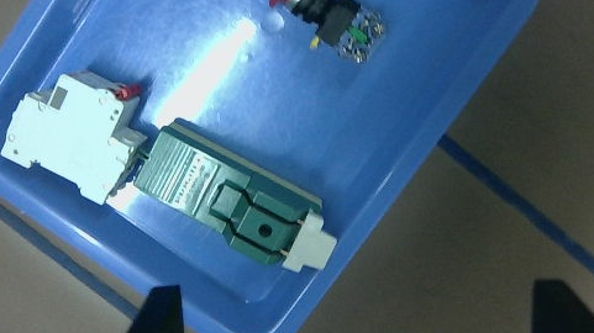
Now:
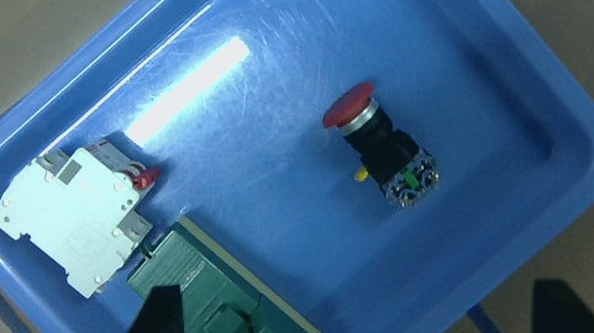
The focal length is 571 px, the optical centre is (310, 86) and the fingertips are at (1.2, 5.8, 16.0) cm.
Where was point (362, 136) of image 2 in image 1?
[305, 6]
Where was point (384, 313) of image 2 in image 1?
[367, 164]
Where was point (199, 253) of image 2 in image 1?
[190, 147]
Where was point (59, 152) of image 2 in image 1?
[49, 88]
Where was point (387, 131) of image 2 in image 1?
out of view
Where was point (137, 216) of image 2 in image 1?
[131, 130]
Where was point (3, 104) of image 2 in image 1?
out of view
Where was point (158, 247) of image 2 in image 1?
[153, 148]
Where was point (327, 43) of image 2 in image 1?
out of view
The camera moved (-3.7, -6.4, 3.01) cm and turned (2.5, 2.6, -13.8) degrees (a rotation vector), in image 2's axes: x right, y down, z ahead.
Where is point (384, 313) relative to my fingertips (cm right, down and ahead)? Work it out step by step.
In image 1: (367, 164)
Lens distortion: small
Without the rotation = (367, 164) rotated by (-2.5, -2.6, 13.8) degrees = (318, 197)
Parallax in y = 197 - 313 = -116 px
Pixels from centre = 197 - 86 = 111 px
Depth = (focal length * move down - pixels from centre * move ahead) / parallax = (571 * (-6.4) - 111 * 3.01) / (-116) = (-3654.4 - 334.11) / (-116) = -3988.51 / (-116) = 34.4 cm
Right of the camera = (x - centre x) * depth / focal length = (384 - 310) * 34.4 / 571 = 4.5 cm
Down from the camera = (y - centre y) * depth / focal length = (313 - 86) * 34.4 / 571 = 13.7 cm
From the fingertips = (right, down, depth) - fingertips = (4.5, 13.7, 34.4) - (1.2, 5.8, 16.0) = (3.3, 7.9, 18.4) cm
Would the fingertips close on that exact spot? no
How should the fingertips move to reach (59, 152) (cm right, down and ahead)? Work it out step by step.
In image 1: (49, 88)
Lens distortion: small
Without the rotation = (49, 88) rotated by (-2.5, -2.6, 13.8) degrees = (22, 46)
Parallax in y = 46 - 152 = -106 px
Pixels from centre = 46 - 86 = -40 px
Depth = (focal length * move down - pixels from centre * move ahead) / parallax = (571 * (-6.4) - (-40) * 3.01) / (-106) = (-3654.4 - (-120.4)) / (-106) = -3534 / (-106) = 33.3 cm
Right of the camera = (x - centre x) * depth / focal length = (59 - 310) * 33.3 / 571 = -14.6 cm
Down from the camera = (y - centre y) * depth / focal length = (152 - 86) * 33.3 / 571 = 3.8 cm
From the fingertips = (right, down, depth) - fingertips = (-14.6, 3.8, 33.3) - (1.2, 5.8, 16.0) = (-15.8, -2.0, 17.3) cm
Would the fingertips close on that exact spot? no
